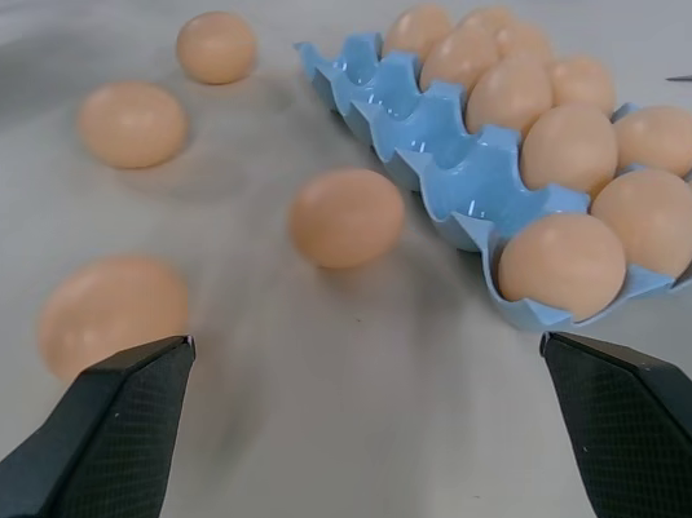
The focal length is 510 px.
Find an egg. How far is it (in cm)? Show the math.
Pixel: (564, 264)
Opposite edges: (508, 245), (623, 280)
Span in the image = √((623 − 508)² + (280 − 245)²) = 120 px
Physical span ≈ 4.2 cm
Depth = focal length × physical span ÷ span in the image = 510 × 4.2 ÷ 120 = 17.9 cm
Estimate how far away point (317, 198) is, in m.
0.21
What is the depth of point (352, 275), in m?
0.22
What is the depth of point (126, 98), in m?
0.24
